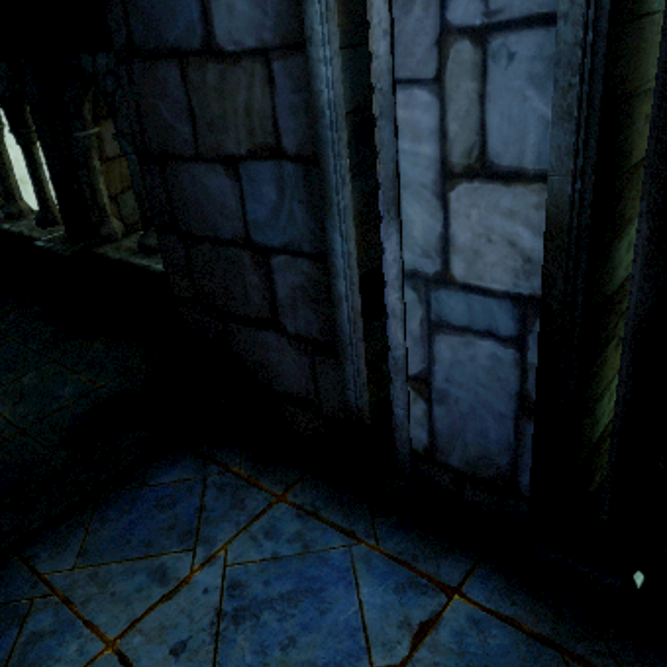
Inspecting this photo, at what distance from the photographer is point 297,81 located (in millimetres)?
2513

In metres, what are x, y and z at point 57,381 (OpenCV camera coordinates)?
(-2.90, 0.50, 6.38)

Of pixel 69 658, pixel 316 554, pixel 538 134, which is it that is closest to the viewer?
pixel 538 134

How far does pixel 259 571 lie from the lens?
2.89 meters

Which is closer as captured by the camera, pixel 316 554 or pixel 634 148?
pixel 634 148

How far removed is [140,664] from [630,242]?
8.43 feet

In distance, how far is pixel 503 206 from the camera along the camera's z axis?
2.22 metres

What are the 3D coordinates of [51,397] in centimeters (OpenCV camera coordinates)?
(-284, 64, 611)

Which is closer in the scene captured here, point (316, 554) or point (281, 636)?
point (281, 636)

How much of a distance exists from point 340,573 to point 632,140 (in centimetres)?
211

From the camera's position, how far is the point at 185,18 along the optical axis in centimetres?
274

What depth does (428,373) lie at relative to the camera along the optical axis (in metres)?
2.78

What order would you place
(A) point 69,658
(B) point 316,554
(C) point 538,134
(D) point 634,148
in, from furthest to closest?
(B) point 316,554, (A) point 69,658, (D) point 634,148, (C) point 538,134

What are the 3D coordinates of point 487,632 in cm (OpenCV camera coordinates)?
(59, 117, 255)

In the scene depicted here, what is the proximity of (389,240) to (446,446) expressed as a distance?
0.98m

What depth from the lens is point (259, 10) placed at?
8.13 feet

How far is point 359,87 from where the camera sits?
8.26 ft

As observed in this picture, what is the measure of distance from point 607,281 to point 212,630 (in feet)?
6.90

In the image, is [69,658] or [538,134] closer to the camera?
[538,134]

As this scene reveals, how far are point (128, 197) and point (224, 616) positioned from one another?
5923 millimetres

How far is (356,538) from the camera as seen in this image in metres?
3.03

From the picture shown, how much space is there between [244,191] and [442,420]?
1.42 m

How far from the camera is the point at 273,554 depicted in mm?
2975
